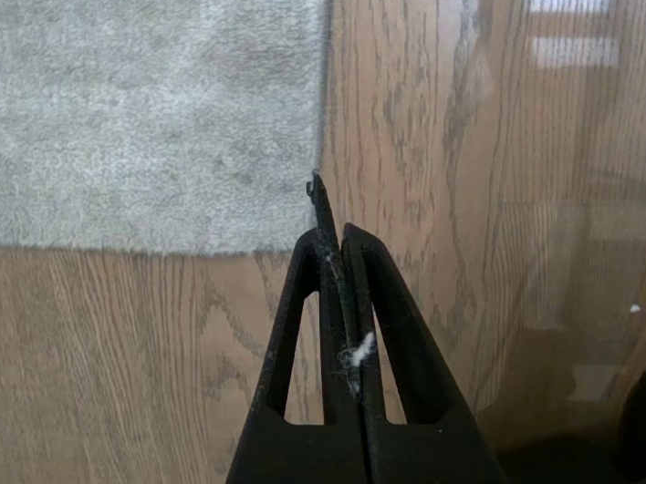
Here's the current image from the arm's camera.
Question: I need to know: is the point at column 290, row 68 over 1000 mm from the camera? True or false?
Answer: False

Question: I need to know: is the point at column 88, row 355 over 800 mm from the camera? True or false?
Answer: False

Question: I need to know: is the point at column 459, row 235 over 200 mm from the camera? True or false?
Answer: True

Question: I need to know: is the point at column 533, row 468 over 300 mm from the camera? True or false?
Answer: True

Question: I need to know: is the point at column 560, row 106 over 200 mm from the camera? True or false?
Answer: True

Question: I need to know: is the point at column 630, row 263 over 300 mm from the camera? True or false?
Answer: True

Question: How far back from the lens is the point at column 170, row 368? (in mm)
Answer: 545 mm

